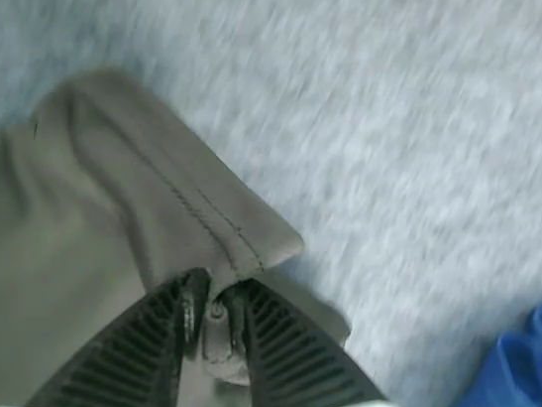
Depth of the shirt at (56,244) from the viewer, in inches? The camera is 7.2 inches from the shirt at (56,244).
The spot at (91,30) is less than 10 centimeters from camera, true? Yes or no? no
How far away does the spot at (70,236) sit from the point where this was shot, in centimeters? 18.3 centimeters, roughly.
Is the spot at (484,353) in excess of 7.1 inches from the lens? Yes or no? yes
